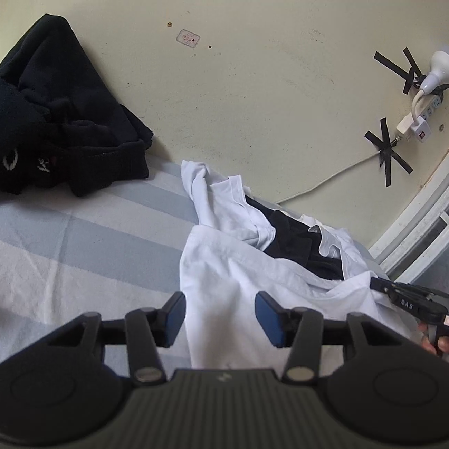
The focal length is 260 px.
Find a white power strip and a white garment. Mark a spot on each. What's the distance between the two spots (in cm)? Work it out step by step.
White power strip: at (427, 103), depth ≈ 37.7 cm
White garment: at (218, 198), depth ≈ 38.0 cm
Difference across the image ≈ 51.2 cm
Depth difference = 38.0 − 37.7 = 0.3 cm
Distance = √(difference across the image² + depth difference²) = √(51.2² + 0.3²) = 51.2 cm
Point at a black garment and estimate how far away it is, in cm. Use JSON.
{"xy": [40, 119], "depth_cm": 18.2}
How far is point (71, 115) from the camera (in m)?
0.26
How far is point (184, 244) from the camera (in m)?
0.29
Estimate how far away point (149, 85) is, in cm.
35.9
